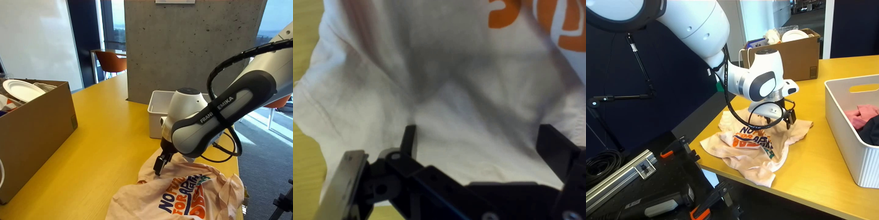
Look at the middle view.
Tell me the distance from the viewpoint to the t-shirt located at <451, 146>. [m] Approximately 0.166 m.
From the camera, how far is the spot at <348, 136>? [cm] Approximately 15.9 cm.
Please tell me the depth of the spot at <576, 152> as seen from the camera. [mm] Approximately 124 mm.
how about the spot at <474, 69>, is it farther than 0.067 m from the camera Yes.
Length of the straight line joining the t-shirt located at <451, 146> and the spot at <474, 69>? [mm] Approximately 59 mm.
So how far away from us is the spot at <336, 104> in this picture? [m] Approximately 0.147 m.
